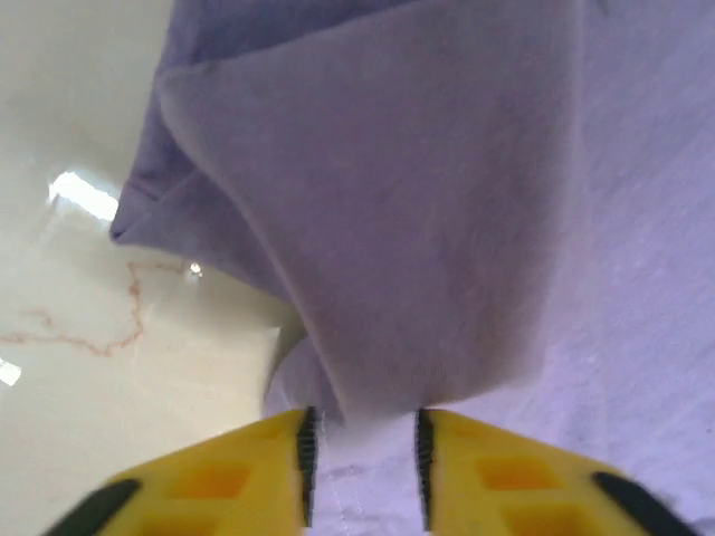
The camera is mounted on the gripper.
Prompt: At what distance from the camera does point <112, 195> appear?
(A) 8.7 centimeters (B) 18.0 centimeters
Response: (A)

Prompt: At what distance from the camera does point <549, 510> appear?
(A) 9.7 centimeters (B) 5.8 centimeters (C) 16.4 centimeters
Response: (B)

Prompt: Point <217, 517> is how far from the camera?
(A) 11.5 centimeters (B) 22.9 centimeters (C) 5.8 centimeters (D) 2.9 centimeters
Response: (C)

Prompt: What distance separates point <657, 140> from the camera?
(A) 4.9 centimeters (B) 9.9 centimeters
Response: (B)

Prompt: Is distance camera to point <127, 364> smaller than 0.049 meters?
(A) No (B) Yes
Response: (A)

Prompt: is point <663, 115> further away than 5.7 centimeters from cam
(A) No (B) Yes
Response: (B)

